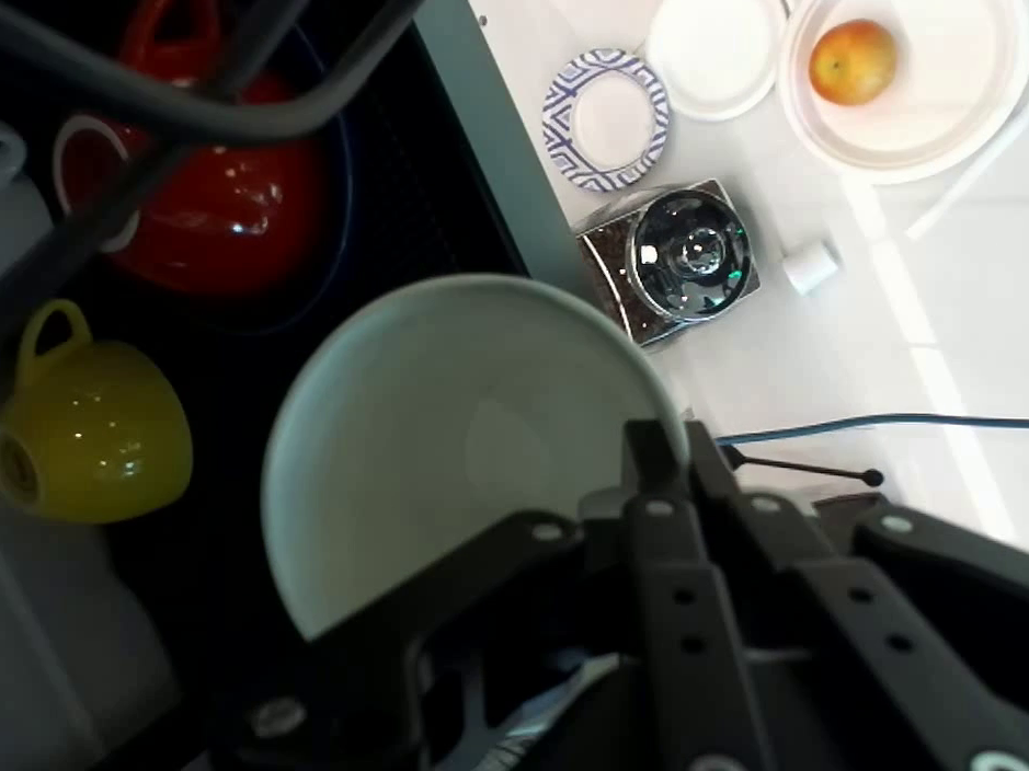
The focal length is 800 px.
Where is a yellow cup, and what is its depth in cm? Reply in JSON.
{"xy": [95, 432], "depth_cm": 38.1}
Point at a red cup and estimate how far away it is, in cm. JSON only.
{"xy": [226, 202], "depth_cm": 28.1}
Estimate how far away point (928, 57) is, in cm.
76.3
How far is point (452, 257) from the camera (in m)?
0.294
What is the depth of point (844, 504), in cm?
91.9
